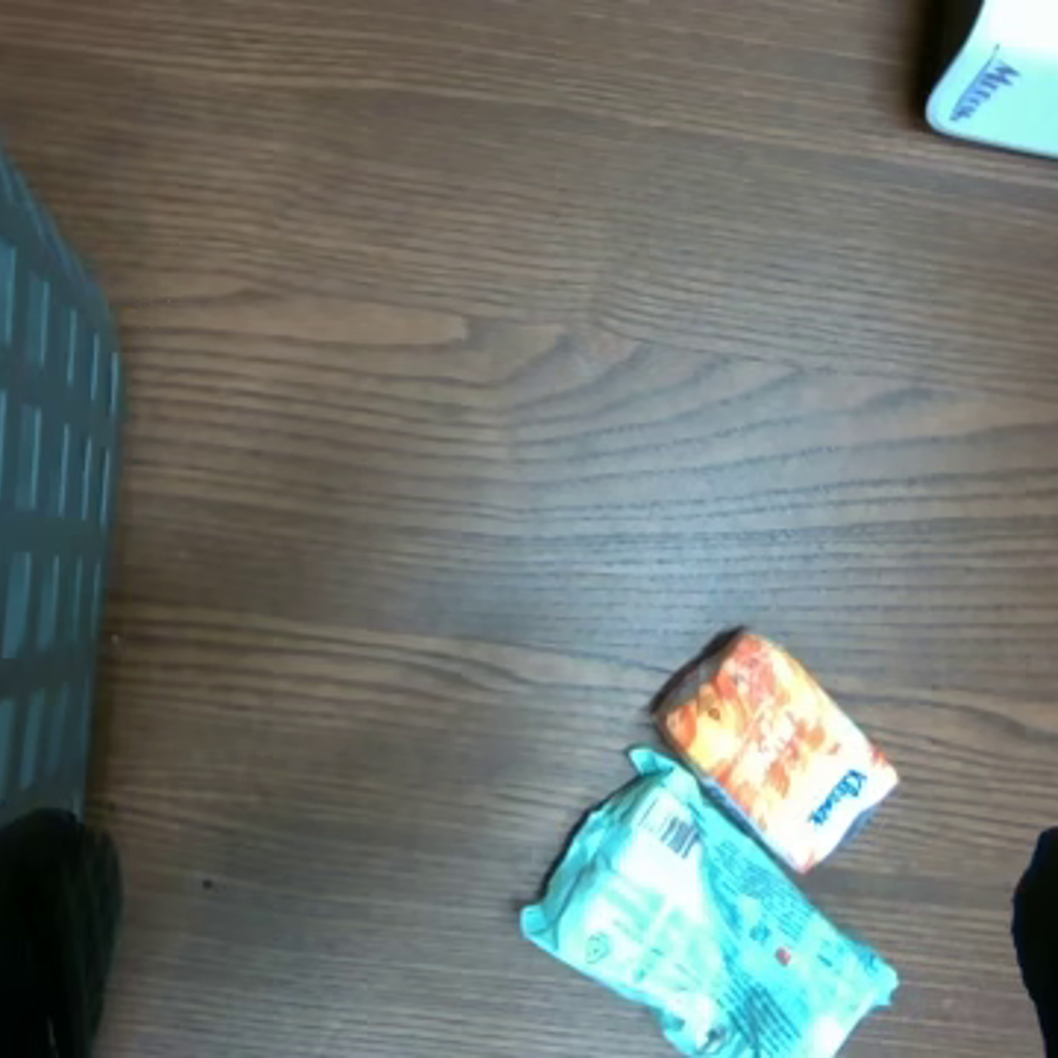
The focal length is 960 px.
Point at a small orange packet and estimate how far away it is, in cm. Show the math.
Pixel: (774, 747)
Edge pixels: (698, 666), (855, 830)
Size in the image = sqrt((855 - 698)^2 + (830 - 666)^2) = 227 px
Actual size: about 8.0 cm
Distance from the camera = focal length * actual size / size in the image = 960 * 8.0 / 227 = 33.8 cm
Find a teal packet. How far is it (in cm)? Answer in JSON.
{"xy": [677, 915], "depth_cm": 33.6}
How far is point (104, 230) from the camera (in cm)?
35.8
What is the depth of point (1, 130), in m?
0.356
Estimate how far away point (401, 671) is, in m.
0.356
